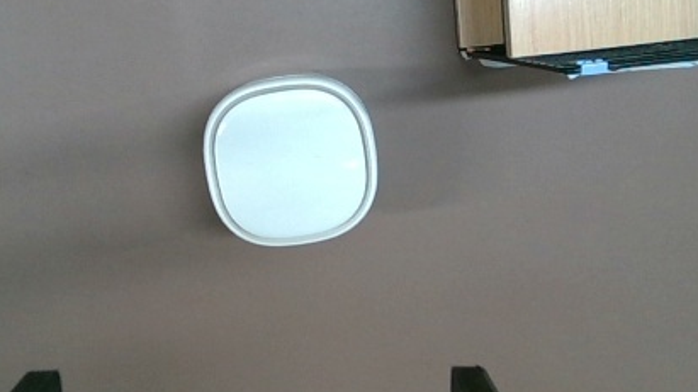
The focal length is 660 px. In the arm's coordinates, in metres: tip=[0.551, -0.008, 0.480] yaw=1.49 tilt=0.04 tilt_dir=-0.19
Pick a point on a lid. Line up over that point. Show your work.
Lid: at (287, 143)
Going straight down, the gripper lands at: (296, 130)
Gap right in the picture ≈ -0.006 m
Gap up in the picture ≈ -0.010 m
Picture right, in the arm's axes = (cos(yaw), sin(yaw)) = (cos(1.49), sin(1.49)) = (0.081, 0.997)
Picture up, in the arm's axes = (-sin(yaw), cos(yaw)) = (-0.997, 0.081)
Move = gap right * picture right + gap up * picture up = -0.006 * (0.081, 0.997) + (-0.010) * (-0.997, 0.081) = (0.009, -0.007) m
Goal = tip + move = (0.551, -0.008) + (0.009, -0.007) = (0.560, -0.015) m
Distance to move = sqrt(0.009^2 + (-0.007)^2) = 0.011 m
Lined up before the move (within 0.02 m)? 0.011 < 0.02, so yes
